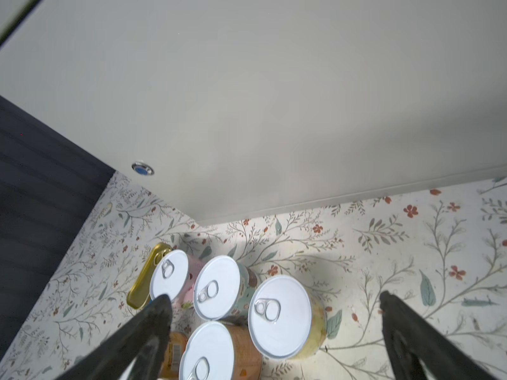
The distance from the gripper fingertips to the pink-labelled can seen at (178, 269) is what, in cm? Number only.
28.7
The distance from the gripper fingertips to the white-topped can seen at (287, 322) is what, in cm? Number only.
15.4
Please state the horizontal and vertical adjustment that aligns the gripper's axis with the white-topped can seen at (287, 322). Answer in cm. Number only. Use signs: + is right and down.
(1.2, 13.3)
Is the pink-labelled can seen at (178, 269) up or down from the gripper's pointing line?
down
